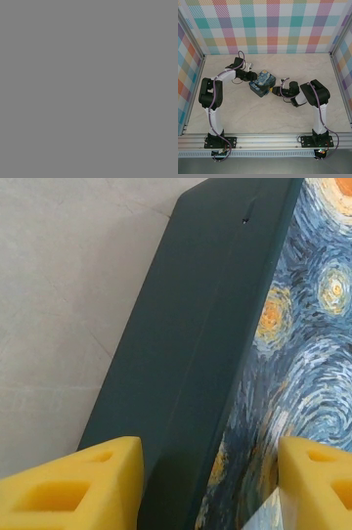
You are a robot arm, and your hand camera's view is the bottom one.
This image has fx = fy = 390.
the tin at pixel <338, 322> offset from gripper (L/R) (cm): right 3.6
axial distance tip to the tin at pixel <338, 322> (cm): 2.6
